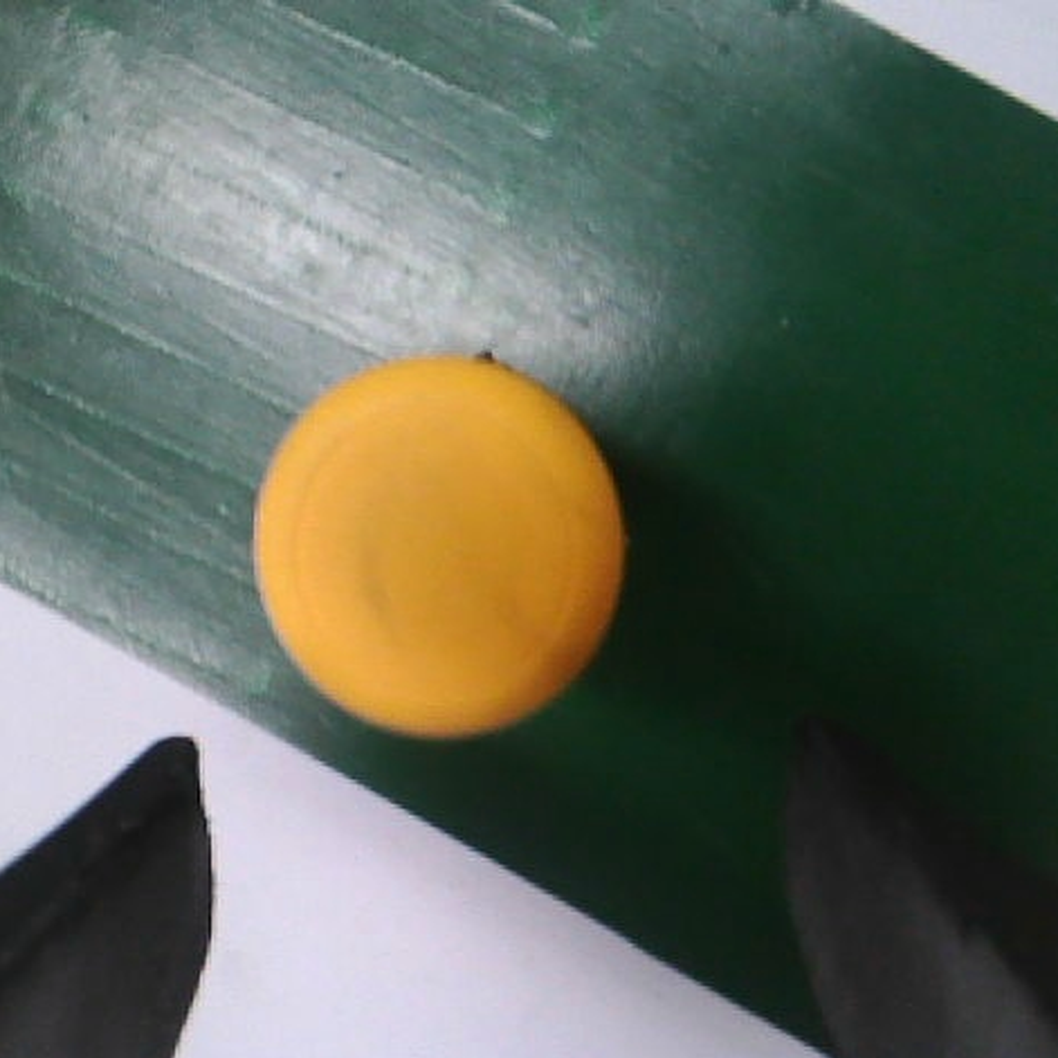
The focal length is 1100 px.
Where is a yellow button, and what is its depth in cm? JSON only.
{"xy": [441, 526], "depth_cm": 12.4}
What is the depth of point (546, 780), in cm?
19.0
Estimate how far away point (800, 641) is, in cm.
18.6
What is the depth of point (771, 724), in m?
0.187
